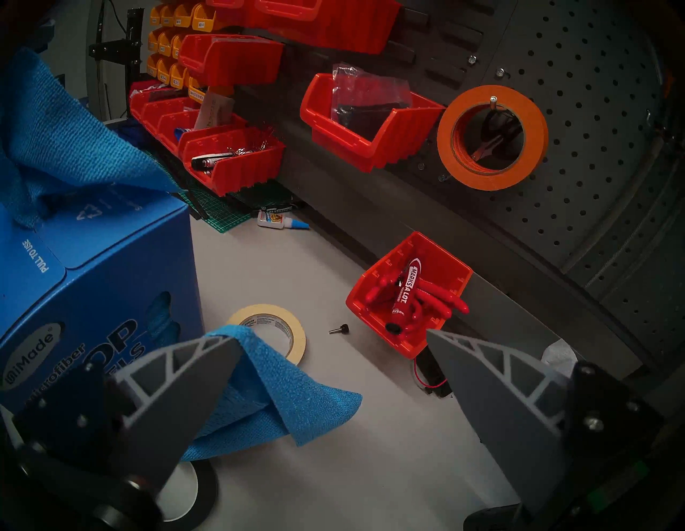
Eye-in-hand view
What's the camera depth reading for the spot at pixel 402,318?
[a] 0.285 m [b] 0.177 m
a
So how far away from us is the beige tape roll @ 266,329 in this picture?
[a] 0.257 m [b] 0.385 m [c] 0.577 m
b
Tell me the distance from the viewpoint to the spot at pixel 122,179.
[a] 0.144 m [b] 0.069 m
a
